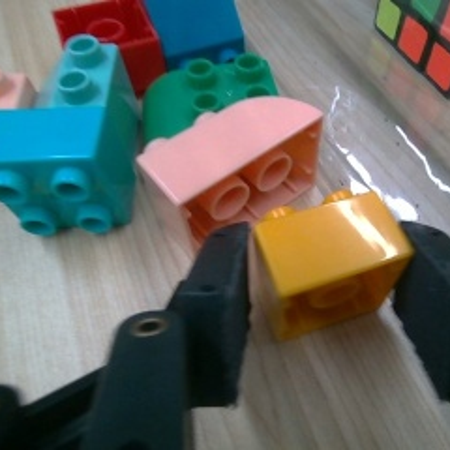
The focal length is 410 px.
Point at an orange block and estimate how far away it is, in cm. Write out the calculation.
Pixel: (329, 259)
Opposite edges: (270, 278), (405, 237)
Span in pixels = √((405 − 270)² + (278 − 237)²) = 141 px
Real span ≈ 2.8 cm
Distance = focal length × real span / span in pixels = 410 × 2.8 / 141 = 8.1 cm
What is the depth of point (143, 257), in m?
0.123
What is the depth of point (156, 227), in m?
0.128
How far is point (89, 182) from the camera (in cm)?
10.7
